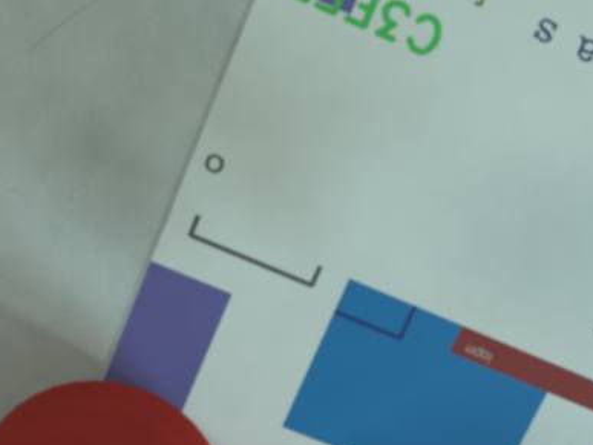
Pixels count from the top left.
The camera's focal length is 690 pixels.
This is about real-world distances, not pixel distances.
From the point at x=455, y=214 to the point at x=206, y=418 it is 9.5 cm.
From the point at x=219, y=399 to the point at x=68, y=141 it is 8.5 cm.
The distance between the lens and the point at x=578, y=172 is 18.7 cm.
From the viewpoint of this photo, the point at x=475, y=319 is 19.8 cm away.
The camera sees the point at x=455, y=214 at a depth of 19.2 cm.
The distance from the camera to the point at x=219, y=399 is 20.9 cm.
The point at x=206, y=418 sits 21.1 cm from the camera.
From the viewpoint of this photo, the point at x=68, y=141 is 19.6 cm away.
